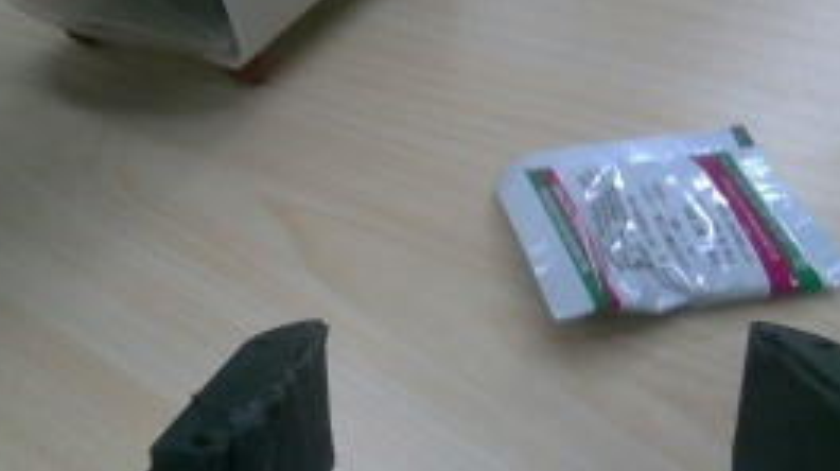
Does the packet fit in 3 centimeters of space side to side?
No.

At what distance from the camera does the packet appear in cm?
18.6 centimeters.

